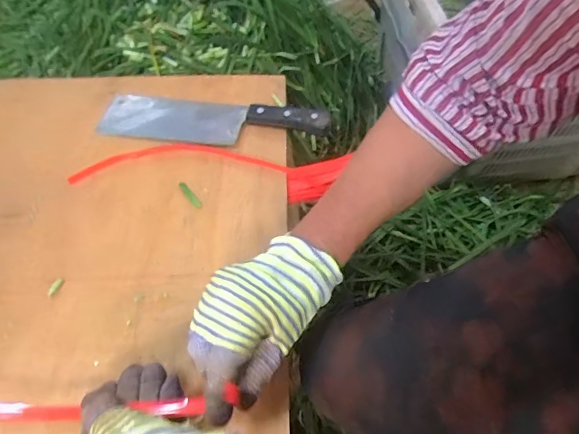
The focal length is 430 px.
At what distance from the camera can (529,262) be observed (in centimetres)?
34.9

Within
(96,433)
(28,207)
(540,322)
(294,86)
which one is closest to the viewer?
(96,433)

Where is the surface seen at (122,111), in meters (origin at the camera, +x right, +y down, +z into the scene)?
(-0.206, -0.130, 0.532)

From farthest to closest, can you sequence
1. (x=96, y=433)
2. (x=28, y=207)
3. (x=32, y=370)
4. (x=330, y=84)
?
1. (x=330, y=84)
2. (x=28, y=207)
3. (x=32, y=370)
4. (x=96, y=433)

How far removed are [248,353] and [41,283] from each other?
24.6 centimetres

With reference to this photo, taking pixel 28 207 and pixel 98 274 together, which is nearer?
pixel 98 274

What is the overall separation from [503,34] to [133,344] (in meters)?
0.37

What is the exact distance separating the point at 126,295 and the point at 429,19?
609mm

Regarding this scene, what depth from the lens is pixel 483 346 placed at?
0.32 metres

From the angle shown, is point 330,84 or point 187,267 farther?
point 330,84

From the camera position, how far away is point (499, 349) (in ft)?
1.04

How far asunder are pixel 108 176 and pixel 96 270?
11.4 centimetres

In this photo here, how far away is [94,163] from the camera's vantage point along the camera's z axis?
47.8cm

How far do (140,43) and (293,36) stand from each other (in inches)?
9.83

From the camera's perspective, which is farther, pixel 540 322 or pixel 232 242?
pixel 232 242

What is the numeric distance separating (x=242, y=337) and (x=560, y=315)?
0.753 feet

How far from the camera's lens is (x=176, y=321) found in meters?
0.38

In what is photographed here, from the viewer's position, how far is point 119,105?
54.0 cm

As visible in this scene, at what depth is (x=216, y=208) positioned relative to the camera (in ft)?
1.49

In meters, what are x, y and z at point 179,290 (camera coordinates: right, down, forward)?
(-0.102, 0.068, 0.400)

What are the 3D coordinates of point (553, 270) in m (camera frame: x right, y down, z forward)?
(0.203, 0.041, 0.333)

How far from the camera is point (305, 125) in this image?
19.77 inches

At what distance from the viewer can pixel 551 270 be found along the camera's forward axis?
0.33 meters
